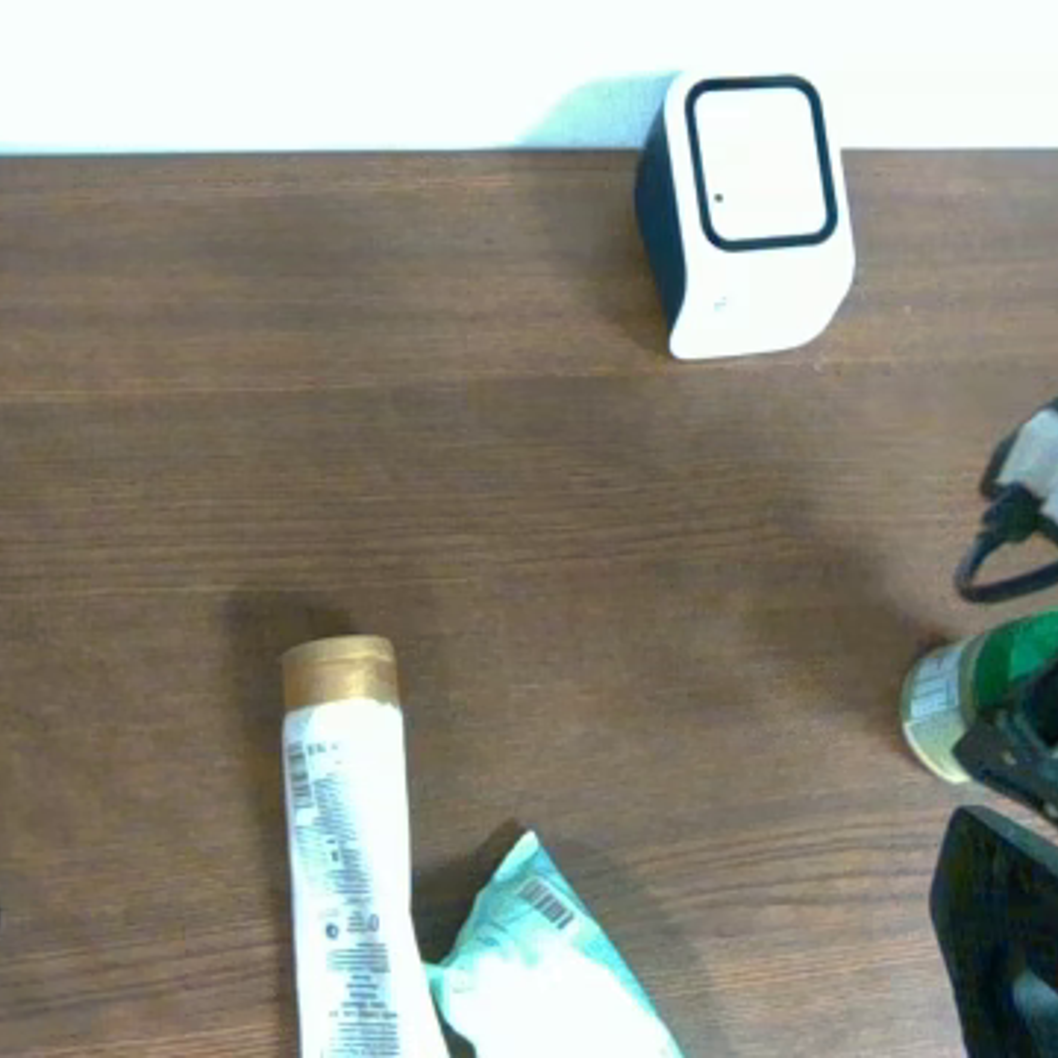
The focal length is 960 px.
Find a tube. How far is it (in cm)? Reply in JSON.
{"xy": [365, 1009], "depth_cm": 34.7}
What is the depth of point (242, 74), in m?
0.47
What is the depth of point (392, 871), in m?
0.36
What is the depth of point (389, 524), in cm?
45.6
